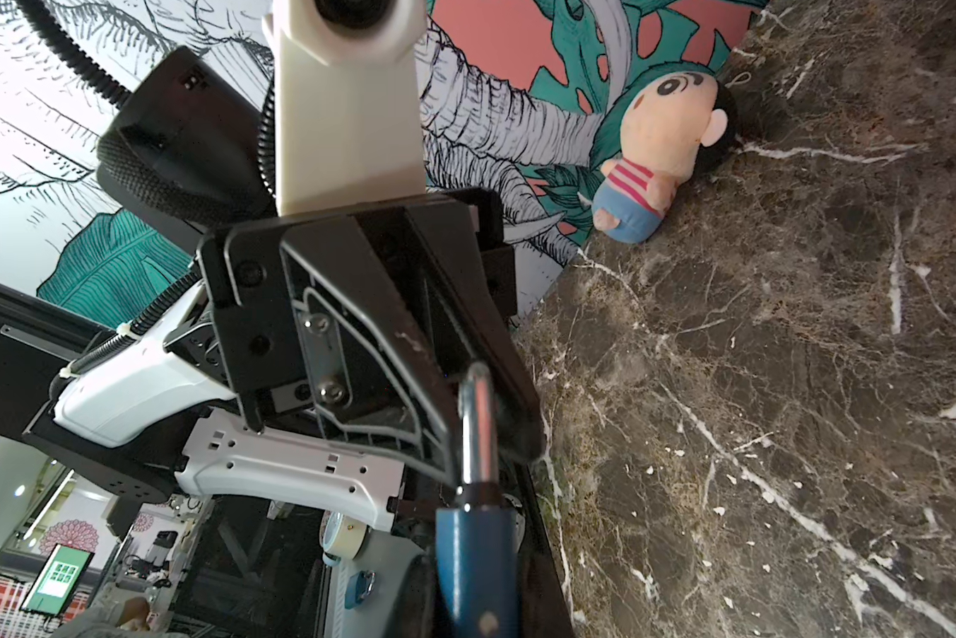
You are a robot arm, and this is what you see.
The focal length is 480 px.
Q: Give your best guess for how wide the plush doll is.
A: 8.7 centimeters
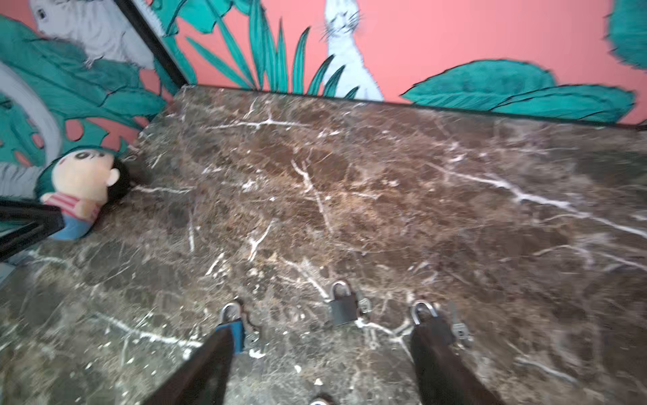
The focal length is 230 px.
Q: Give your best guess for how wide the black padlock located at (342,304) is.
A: 3.5 centimeters
